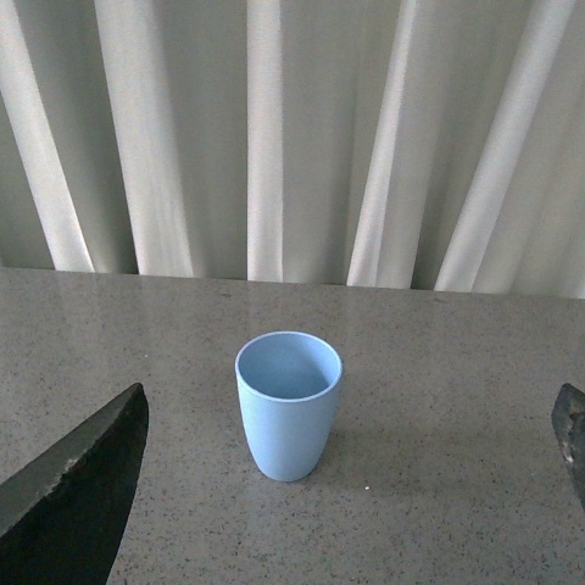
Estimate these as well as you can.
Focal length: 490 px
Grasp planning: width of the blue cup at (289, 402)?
About 7 cm, judging by the image.
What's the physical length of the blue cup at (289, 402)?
I'd guess 12 cm.
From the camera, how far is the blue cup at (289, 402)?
Somewhere near 33 cm.
